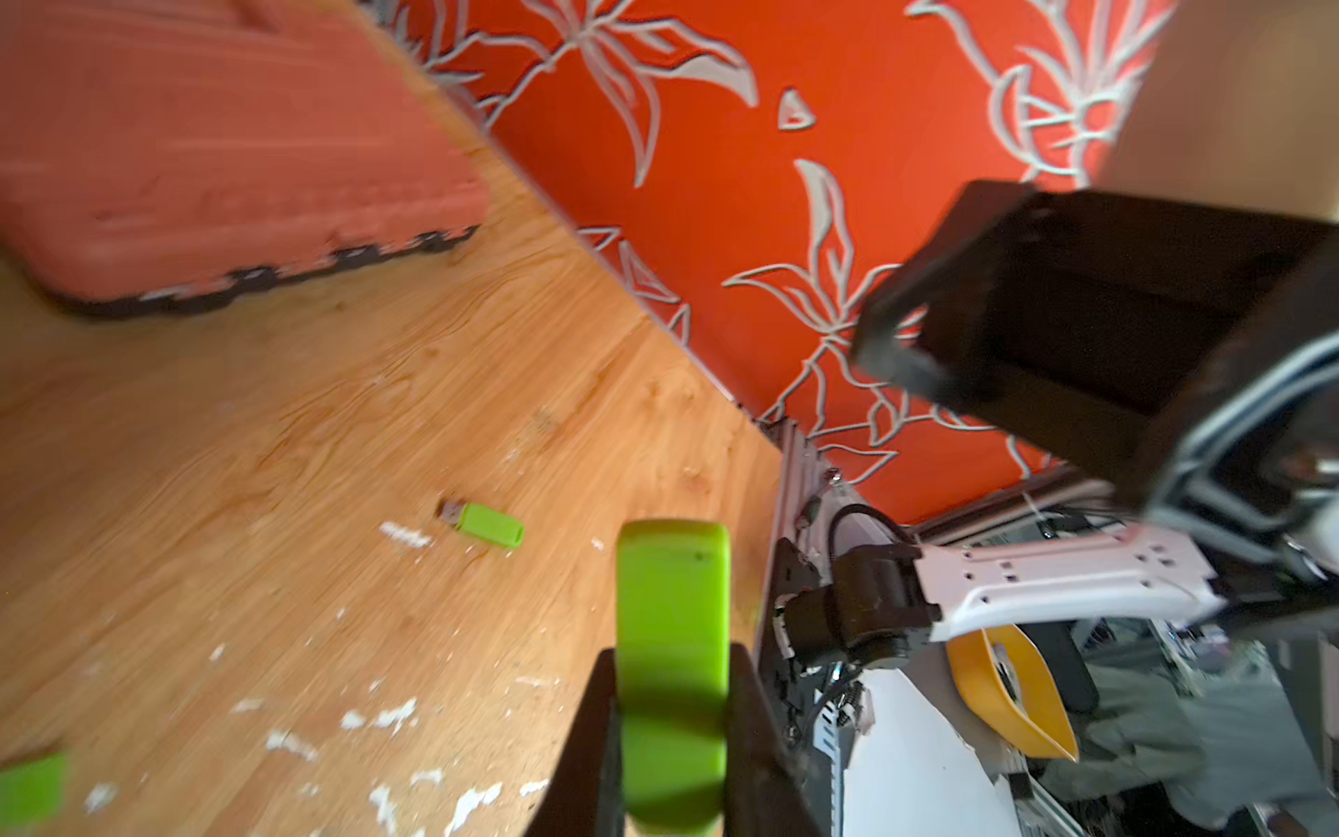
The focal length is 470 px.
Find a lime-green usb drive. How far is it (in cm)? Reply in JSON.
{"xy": [673, 609], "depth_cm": 7.5}
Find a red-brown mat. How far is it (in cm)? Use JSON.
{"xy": [218, 145], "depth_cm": 26.6}
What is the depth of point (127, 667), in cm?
19.5
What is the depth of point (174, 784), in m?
0.189
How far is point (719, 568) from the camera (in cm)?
7.6
